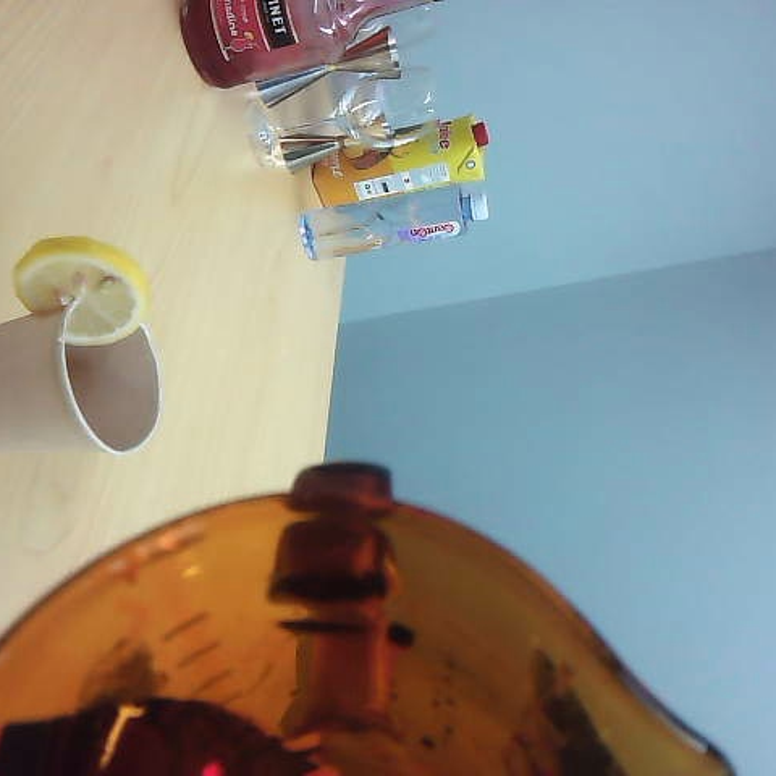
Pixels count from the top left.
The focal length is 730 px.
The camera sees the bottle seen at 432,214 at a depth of 90.9 cm.
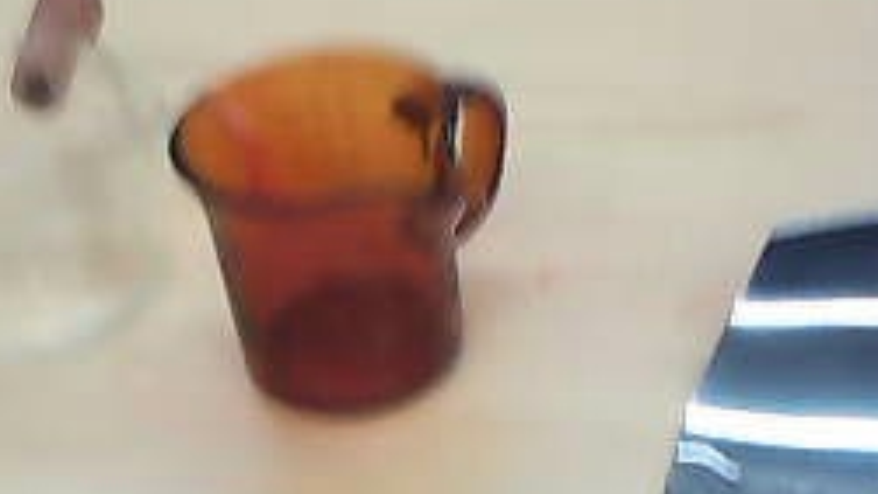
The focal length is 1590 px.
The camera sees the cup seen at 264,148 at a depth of 33.7 cm.
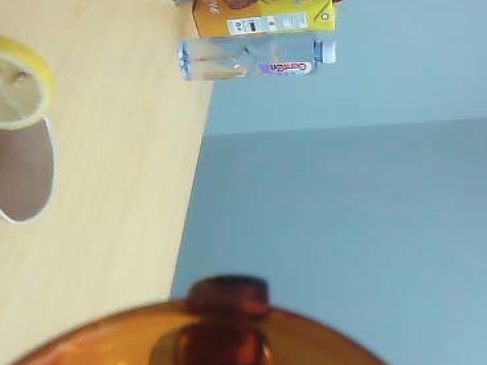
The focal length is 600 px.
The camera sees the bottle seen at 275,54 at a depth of 90.3 cm.
